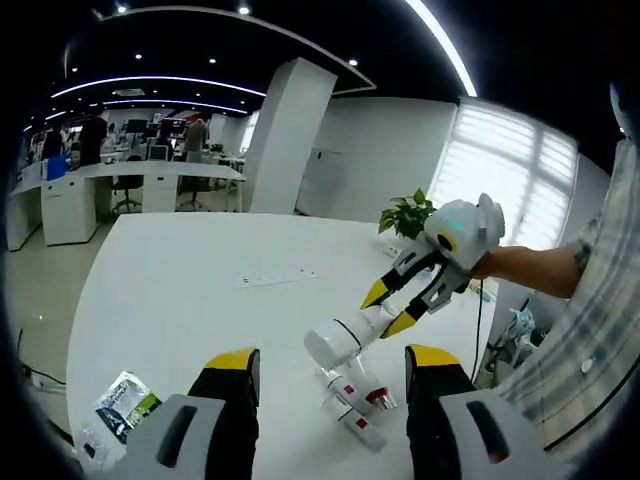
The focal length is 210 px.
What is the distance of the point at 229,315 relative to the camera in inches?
15.95

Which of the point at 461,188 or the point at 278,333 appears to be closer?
the point at 278,333

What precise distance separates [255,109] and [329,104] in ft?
8.79

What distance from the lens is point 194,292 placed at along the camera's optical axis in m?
0.42

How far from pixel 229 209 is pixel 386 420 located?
3.41m

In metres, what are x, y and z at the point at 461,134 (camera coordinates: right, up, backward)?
(1.583, 1.429, -1.876)

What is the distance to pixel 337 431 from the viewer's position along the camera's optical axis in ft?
0.79

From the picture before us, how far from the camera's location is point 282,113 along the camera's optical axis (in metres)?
2.16

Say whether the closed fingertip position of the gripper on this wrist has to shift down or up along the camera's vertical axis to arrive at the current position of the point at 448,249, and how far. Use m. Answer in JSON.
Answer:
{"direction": "up", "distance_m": 0.055}

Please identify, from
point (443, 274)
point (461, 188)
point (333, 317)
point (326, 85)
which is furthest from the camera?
point (326, 85)

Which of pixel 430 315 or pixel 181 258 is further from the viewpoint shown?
pixel 430 315

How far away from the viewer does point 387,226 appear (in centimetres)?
114.3

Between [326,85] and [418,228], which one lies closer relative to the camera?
[418,228]

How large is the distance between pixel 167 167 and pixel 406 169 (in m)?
2.96

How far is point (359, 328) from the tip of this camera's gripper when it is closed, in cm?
7.9

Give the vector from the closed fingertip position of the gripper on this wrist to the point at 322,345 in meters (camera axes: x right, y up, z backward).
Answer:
(-0.004, -0.031, -0.050)

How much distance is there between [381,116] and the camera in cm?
258.4

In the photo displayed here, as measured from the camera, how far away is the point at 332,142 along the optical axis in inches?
128.74

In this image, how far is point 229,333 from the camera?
362 mm

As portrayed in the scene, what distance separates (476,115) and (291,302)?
2830 millimetres

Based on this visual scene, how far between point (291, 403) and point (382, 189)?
9.157 ft

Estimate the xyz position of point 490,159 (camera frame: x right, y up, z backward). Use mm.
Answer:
(1802, 1053, -1683)

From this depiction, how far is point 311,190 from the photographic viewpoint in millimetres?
3580

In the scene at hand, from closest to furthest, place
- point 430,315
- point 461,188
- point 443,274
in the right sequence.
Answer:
1. point 443,274
2. point 430,315
3. point 461,188

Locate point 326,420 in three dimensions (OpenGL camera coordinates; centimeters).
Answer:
(-0.5, -26.4, -25.8)

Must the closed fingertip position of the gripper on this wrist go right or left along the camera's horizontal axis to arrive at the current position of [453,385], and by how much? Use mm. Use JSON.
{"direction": "right", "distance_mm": 55}

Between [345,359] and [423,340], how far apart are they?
43.8cm
